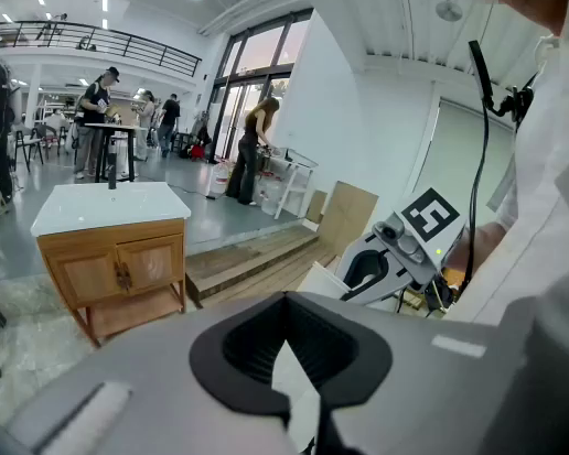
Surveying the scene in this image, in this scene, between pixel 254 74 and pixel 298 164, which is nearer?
pixel 298 164

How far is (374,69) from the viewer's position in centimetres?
155.9

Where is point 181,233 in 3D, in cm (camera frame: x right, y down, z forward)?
(-45.9, 3.1, 67.8)

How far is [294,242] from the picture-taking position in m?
1.96

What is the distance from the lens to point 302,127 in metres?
2.39

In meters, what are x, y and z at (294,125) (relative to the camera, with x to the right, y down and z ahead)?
(0.170, -1.701, 2.454)

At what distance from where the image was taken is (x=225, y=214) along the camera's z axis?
191.5cm

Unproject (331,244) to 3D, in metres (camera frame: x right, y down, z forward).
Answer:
(0.690, 0.250, 2.405)

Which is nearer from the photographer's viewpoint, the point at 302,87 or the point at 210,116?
the point at 302,87

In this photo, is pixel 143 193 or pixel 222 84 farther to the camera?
pixel 222 84

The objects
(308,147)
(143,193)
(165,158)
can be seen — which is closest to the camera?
(143,193)

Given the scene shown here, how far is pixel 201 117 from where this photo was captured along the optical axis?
386.7 cm

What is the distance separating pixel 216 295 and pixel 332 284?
3.704 feet

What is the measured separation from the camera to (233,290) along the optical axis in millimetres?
1198

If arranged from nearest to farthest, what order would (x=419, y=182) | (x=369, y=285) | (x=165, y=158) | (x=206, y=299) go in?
1. (x=369, y=285)
2. (x=206, y=299)
3. (x=419, y=182)
4. (x=165, y=158)

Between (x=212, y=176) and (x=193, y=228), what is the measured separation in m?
1.30

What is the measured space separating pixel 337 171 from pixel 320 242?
3.510 ft

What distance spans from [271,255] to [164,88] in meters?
5.69

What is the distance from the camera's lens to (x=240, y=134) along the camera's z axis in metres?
3.65

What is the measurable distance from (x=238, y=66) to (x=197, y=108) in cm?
172.9

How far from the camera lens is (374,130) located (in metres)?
1.82

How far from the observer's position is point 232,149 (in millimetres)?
3868

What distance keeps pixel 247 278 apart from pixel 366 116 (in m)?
2.44
